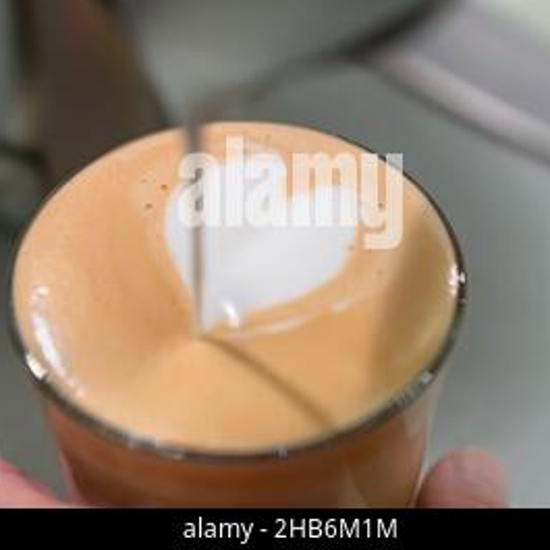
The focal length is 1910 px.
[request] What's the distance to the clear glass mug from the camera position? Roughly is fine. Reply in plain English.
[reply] The picture puts the clear glass mug at a depth of 342 mm.
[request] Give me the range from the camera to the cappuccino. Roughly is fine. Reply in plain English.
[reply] The camera sees the cappuccino at a depth of 363 mm.
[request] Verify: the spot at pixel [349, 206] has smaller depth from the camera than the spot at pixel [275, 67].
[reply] no
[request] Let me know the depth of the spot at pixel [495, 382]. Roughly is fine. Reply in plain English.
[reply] In this image, the depth of the spot at pixel [495, 382] is roughly 457 mm.
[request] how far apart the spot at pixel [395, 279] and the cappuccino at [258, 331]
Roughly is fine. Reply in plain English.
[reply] A straight line from the spot at pixel [395, 279] to the cappuccino at [258, 331] would be 29 mm long.
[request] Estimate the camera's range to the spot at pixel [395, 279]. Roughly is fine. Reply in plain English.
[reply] The picture puts the spot at pixel [395, 279] at a depth of 370 mm.
